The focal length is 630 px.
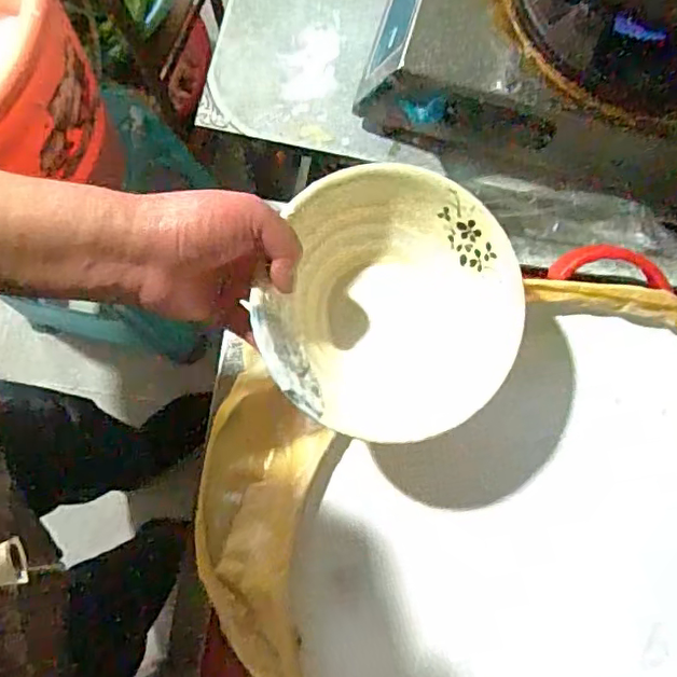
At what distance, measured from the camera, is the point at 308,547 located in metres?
0.478

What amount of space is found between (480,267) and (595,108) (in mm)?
217

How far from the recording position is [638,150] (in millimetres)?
545

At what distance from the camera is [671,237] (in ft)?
1.837

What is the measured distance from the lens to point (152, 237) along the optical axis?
1.122 ft

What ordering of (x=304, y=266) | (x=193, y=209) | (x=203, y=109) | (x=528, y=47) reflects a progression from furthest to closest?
(x=203, y=109), (x=528, y=47), (x=304, y=266), (x=193, y=209)

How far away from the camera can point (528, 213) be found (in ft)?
1.902

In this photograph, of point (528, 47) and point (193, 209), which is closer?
point (193, 209)

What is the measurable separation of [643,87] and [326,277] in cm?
30.9

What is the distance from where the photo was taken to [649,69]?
0.494 meters

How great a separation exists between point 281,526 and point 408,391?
0.163m

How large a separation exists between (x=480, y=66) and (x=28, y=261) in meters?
0.396

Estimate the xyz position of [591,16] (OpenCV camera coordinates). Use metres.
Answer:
(0.195, -0.248, 0.483)

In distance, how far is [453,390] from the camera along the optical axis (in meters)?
0.405

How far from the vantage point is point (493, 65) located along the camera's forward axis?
528 millimetres

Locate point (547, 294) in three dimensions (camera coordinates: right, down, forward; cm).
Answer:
(16.2, -3.4, 48.8)

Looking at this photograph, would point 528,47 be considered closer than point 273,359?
No

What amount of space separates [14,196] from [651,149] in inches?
19.57

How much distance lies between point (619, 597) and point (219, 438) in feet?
1.095

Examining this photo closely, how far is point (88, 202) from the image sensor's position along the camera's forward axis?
1.091 ft

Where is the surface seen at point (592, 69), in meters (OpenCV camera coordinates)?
(0.205, -0.217, 0.506)

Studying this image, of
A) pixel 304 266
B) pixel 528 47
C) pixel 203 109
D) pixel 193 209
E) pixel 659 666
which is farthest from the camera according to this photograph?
pixel 203 109
